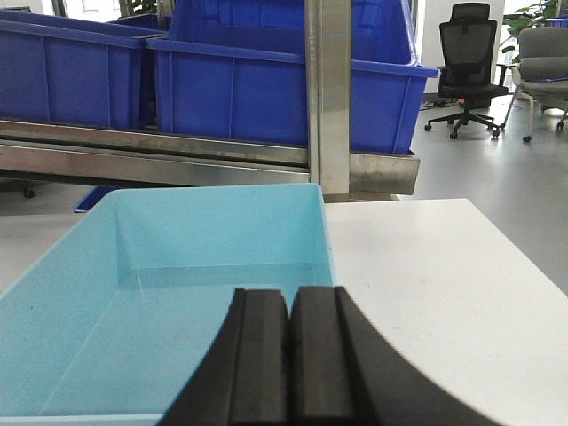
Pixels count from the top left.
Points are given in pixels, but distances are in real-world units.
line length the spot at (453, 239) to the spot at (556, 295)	13.8 centimetres
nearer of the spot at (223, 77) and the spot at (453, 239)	the spot at (453, 239)
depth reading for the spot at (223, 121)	72.0 centimetres
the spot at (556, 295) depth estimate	45.5 centimetres
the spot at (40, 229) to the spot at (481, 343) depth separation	27.0 centimetres
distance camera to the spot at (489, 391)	35.1 centimetres
